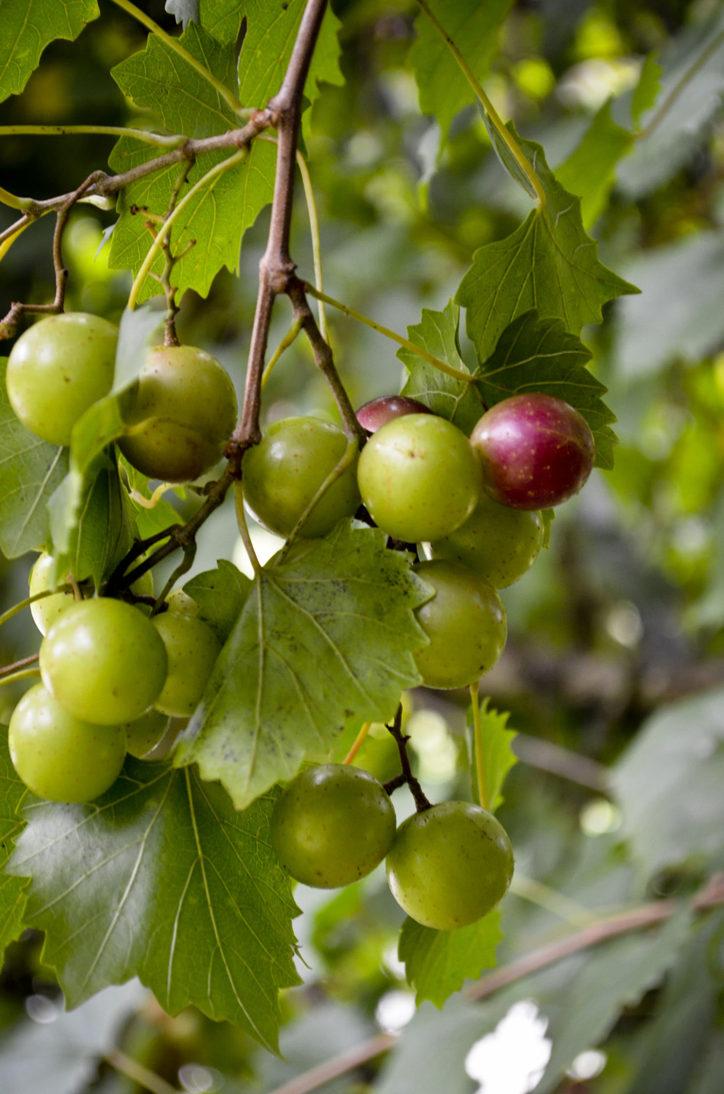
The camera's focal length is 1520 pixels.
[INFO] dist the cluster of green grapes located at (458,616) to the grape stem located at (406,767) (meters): 0.036
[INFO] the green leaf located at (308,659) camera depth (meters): 0.272
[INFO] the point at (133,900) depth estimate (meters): 0.290
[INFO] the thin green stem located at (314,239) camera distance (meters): 0.339
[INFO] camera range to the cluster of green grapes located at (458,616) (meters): 0.277
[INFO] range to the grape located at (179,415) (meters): 0.273
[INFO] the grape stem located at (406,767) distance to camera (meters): 0.295
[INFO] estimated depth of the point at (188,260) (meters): 0.357
